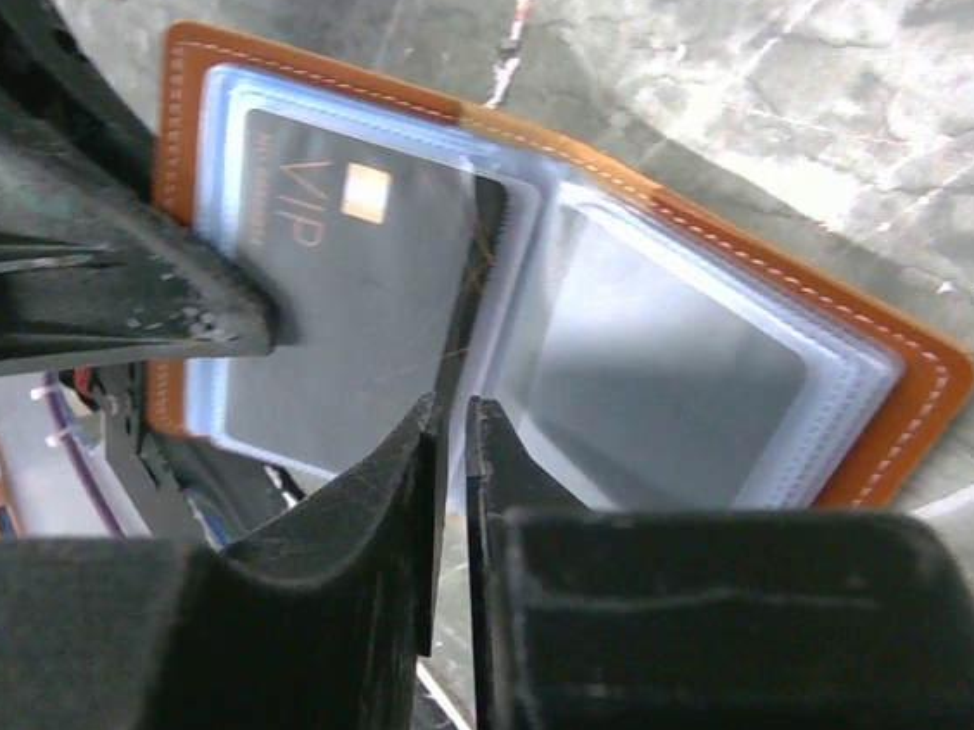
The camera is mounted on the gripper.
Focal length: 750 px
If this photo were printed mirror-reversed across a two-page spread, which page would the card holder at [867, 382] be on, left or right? Left
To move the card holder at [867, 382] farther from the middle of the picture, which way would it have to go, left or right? Right
